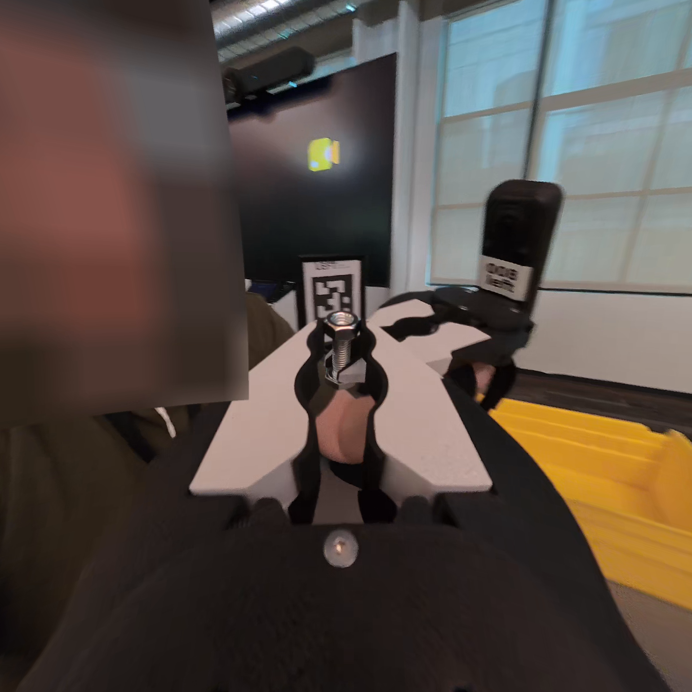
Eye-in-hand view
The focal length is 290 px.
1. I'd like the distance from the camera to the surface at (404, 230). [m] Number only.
2.65
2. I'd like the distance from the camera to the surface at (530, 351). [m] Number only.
2.59
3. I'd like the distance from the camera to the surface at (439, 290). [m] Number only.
0.24
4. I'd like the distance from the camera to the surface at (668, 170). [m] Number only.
1.98
